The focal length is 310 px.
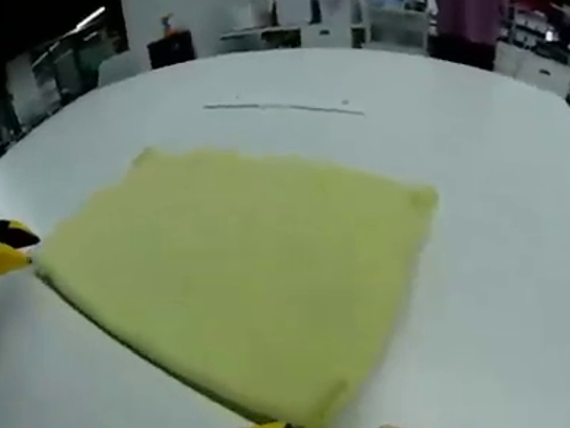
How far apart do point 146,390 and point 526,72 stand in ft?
8.57

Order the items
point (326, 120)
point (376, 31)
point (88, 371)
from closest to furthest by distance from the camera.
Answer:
point (88, 371), point (326, 120), point (376, 31)

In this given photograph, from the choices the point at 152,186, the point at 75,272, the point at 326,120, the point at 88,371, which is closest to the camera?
the point at 88,371

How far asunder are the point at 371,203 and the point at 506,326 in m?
0.14

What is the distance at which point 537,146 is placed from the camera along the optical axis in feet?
1.10

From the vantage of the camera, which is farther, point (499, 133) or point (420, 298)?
point (499, 133)

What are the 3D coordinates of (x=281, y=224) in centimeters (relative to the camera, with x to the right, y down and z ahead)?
(-0.3, 0.8, 24.5)

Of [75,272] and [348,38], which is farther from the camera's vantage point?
[348,38]

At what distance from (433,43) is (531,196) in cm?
210.7

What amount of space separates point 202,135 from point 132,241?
222mm

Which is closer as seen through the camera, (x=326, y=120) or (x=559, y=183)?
(x=559, y=183)

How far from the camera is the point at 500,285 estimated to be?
0.17m

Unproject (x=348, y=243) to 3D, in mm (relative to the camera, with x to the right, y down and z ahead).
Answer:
(46, 21, 220)

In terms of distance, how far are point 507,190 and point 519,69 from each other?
2.27m

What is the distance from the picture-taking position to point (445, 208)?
0.799 ft

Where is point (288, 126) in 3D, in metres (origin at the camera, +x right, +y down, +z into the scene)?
(0.003, -0.120, 0.412)

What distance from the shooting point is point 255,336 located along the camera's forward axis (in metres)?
0.17

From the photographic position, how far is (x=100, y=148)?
521 mm

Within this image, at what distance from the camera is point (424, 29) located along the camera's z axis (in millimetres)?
1802

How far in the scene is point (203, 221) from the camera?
26.3 cm

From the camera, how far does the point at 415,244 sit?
21.3cm

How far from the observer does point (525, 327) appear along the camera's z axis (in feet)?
0.47

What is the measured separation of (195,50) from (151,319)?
10.433 feet
